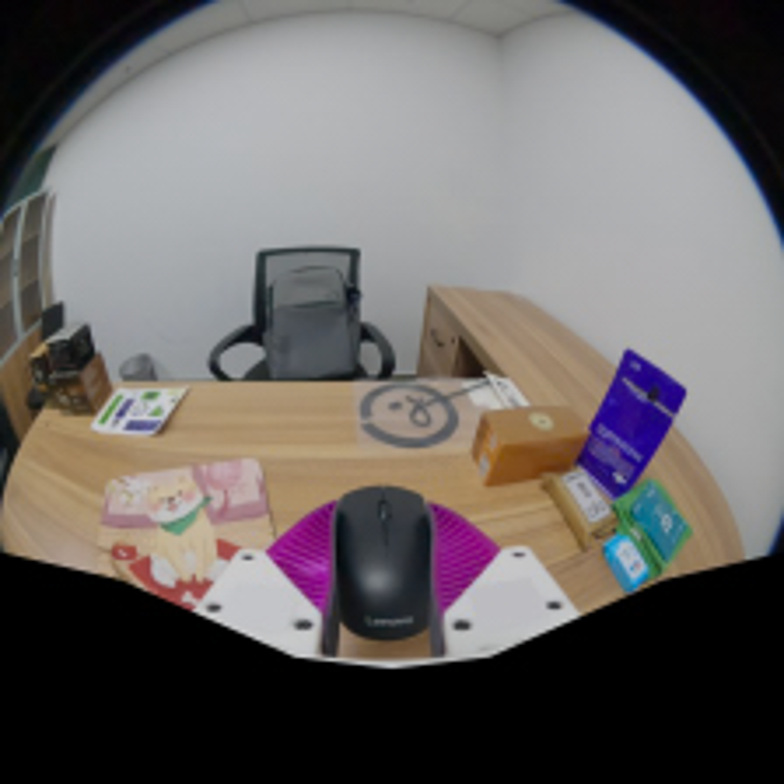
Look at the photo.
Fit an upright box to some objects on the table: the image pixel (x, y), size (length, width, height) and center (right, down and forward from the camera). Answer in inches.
1. brown cardboard box: [589, 516], [4.6, 2.8, 1.3], [9.6, 6.0, 12.7] in

